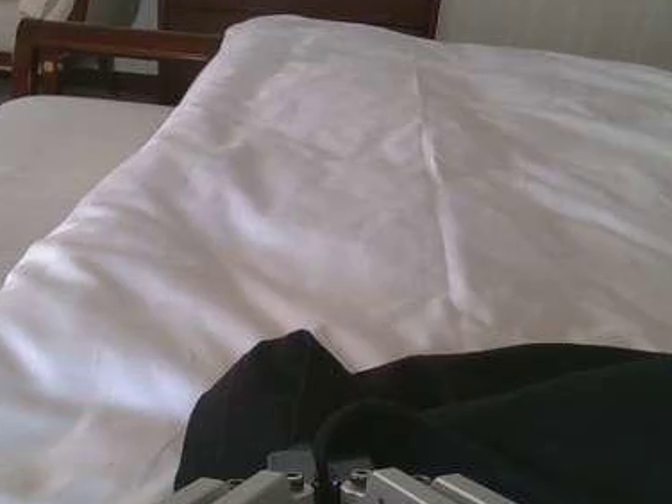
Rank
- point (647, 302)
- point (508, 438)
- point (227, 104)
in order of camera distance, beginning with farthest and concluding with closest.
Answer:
1. point (227, 104)
2. point (647, 302)
3. point (508, 438)

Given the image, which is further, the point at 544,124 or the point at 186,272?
the point at 544,124

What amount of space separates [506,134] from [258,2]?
229.6 centimetres

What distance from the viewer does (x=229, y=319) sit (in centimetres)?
38.8

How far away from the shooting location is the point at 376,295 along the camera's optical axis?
0.45 meters

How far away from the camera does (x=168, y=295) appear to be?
405 millimetres

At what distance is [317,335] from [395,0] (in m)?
2.76

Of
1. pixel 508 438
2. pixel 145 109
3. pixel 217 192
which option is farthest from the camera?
pixel 145 109

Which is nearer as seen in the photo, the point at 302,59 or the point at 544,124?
the point at 544,124

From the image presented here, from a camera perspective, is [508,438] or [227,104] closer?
[508,438]

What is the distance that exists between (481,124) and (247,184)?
38.4 centimetres

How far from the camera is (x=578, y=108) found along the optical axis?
1.01m

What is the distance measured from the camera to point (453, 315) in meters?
0.43

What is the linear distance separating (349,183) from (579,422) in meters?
0.37

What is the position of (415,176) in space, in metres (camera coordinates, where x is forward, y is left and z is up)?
(0.649, -0.070, 0.068)

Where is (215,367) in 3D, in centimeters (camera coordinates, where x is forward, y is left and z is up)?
(34.5, 6.0, -5.7)

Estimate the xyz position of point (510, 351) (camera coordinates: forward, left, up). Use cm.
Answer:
(35.0, -8.4, -4.9)

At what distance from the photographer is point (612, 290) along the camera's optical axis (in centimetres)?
50.9

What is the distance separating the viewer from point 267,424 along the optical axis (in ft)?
0.89

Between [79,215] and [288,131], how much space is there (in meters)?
0.33

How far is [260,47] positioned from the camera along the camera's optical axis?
125.2 centimetres

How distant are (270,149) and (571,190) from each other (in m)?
0.29

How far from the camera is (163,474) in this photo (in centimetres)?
27.9
